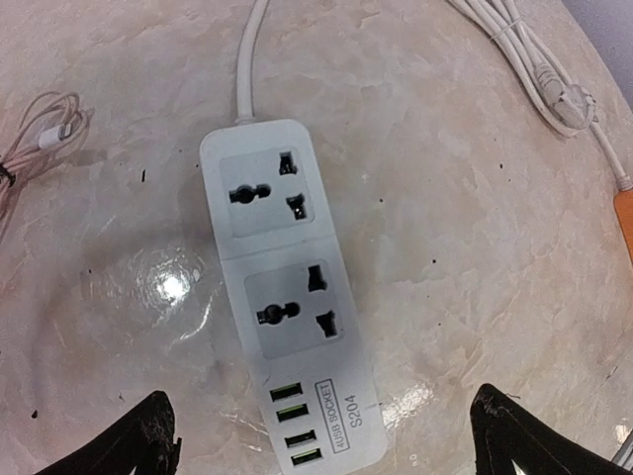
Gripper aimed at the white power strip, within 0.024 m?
Yes.

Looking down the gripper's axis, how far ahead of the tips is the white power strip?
0.049 m.

